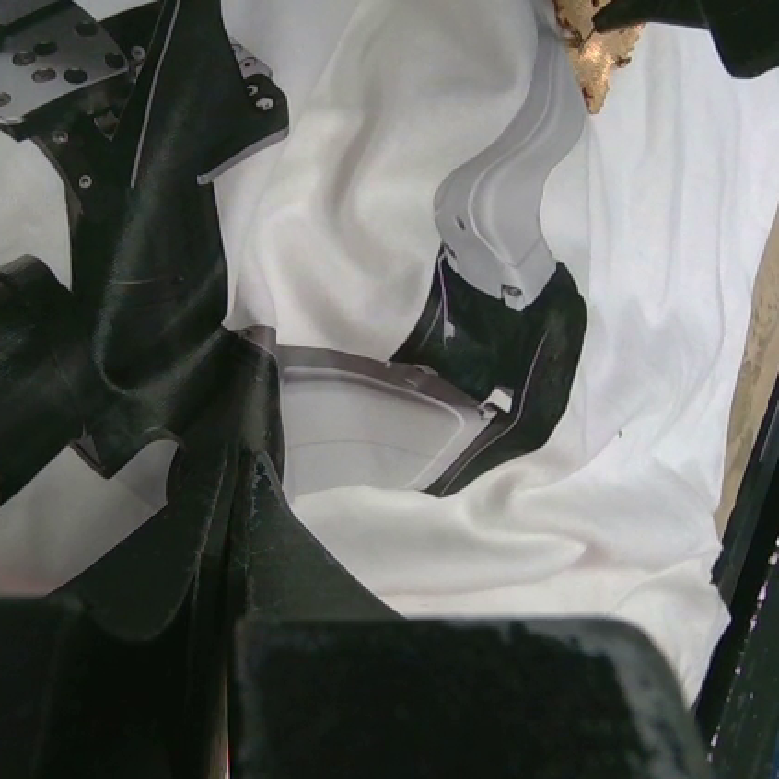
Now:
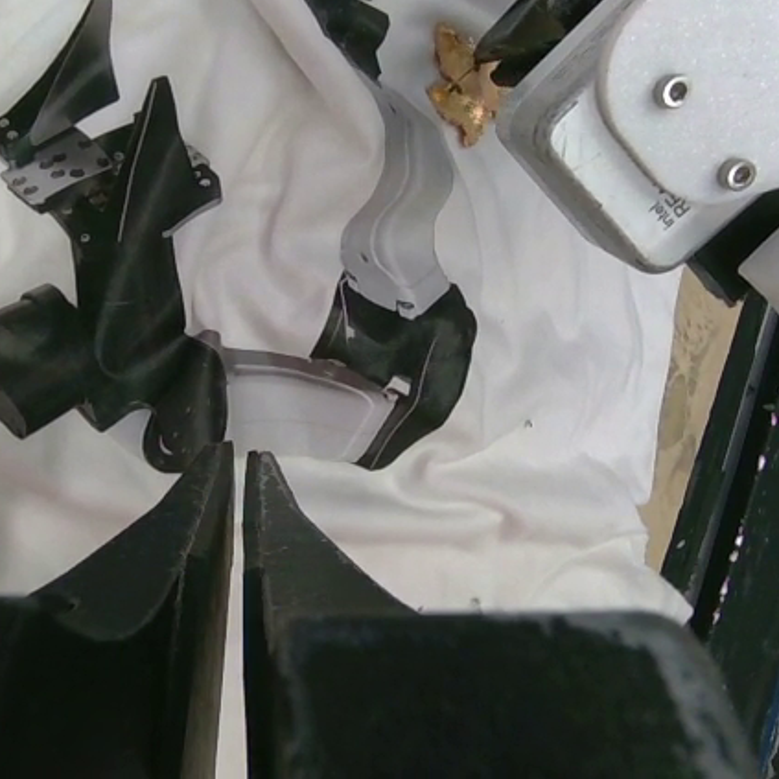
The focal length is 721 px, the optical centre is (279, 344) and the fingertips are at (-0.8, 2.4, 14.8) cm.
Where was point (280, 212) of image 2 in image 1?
[367, 157]
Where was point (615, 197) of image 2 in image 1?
out of view
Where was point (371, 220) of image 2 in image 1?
[477, 171]
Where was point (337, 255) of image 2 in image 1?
[432, 219]
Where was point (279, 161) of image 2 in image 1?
[359, 78]
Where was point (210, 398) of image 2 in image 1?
[267, 427]
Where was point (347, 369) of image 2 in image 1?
[438, 378]
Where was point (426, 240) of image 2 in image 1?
[531, 201]
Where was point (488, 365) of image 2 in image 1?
[588, 364]
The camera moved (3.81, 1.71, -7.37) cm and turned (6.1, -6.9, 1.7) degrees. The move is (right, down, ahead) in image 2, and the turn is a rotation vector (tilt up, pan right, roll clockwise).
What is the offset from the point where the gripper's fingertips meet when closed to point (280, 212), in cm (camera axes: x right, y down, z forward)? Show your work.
Match in image 1: (367, 157)
Lens distortion: small
Corrected for the turn = (367, 157) rotated by (-6.1, 6.9, -1.7) degrees = (449, 230)
Disparity in x = 449 - 280 = 169 px
Pixels from centre = 449 - 279 = 170 px
Depth = (focal length × move right - pixels from centre × move ahead) / disparity = (721 × 3.81 - 170 × (-7.37)) / 169 = (2747.01 - (-1252.9)) / 169 = 3999.91 / 169 = 23.7 cm
Right of the camera = (x - centre x) × depth / focal length = (280 - 279) × 23.7 / 721 = 0.0 cm
Down from the camera = (y - centre y) × depth / focal length = (212 - 344) × 23.7 / 721 = -4.3 cm
From the fingertips = (right, down, depth) - fingertips = (0.0, -4.3, 23.7) - (-0.8, 2.4, 14.8) = (0.8, -6.7, 8.9) cm
Between the fingers? no
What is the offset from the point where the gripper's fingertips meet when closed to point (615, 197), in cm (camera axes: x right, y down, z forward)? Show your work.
Match in image 1: out of view, so can't triangulate
Estimated depth ≈ 12.6 cm
Right of the camera = (x - centre x) × depth / focal length = (615 - 279) × 12.6 / 721 = 5.9 cm
Down from the camera = (y - centre y) × depth / focal length = (197 - 344) × 12.6 / 721 = -2.6 cm
From the fingertips = (right, down, depth) - fingertips = (5.9, -2.6, 12.6) - (-0.8, 2.4, 14.8) = (6.7, -5.0, -2.2) cm
Between the fingers? no
